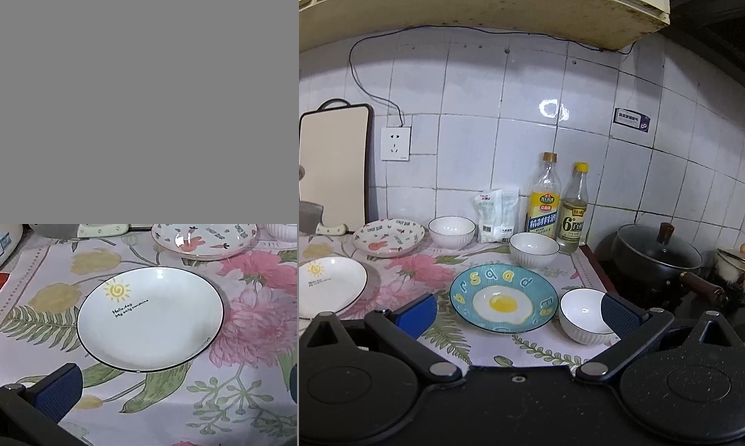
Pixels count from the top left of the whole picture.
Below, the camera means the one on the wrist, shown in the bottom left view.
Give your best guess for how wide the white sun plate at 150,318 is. ~20 centimeters.
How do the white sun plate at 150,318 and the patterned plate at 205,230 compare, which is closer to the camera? The white sun plate.
